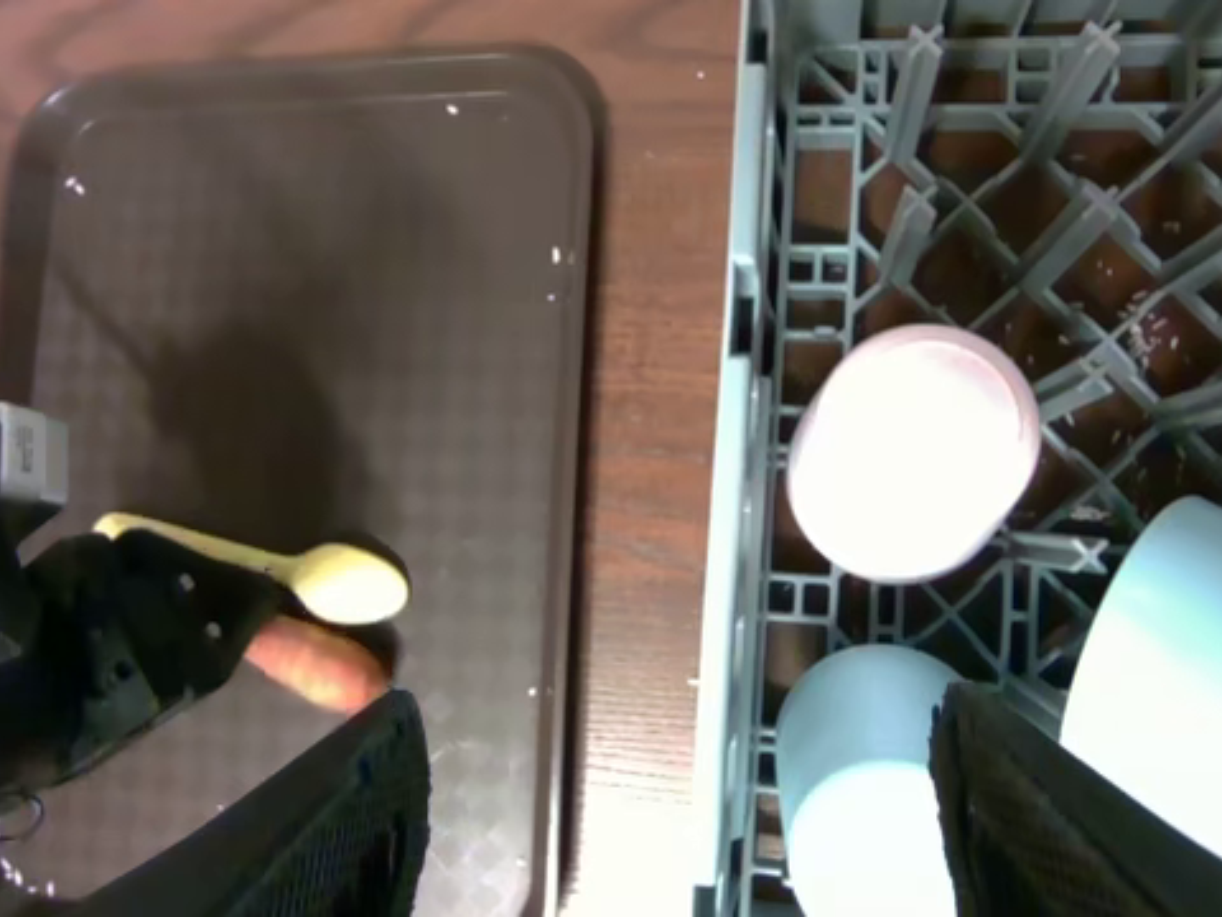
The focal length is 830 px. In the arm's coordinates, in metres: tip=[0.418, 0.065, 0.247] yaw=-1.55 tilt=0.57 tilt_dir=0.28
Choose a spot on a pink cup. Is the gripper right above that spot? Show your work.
Pink cup: pixel (912, 457)
Spot straight below the gripper: (758, 624)
Error right in the image ≈ 0.044 m
Error up in the image ≈ 0.049 m
Image right, in the arm's axes = (cos(yaw), sin(yaw)) = (cos(-1.55), sin(-1.55)) = (0.021, -1.000)
Image up, in the arm's axes = (-sin(yaw), cos(yaw)) = (1.000, 0.021)
Move = error right * image right + error up * image up = 0.044 * (0.021, -1.000) + 0.049 * (1.000, 0.021) = (0.050, -0.043) m
New position = tip + move = (0.418, 0.065) + (0.050, -0.043) = (0.468, 0.022) m
Distance to move = sqrt(0.050^2 + (-0.043)^2) = 0.066 m
Lined up (within 0.02 m)? 0.066 >= 0.02, so no
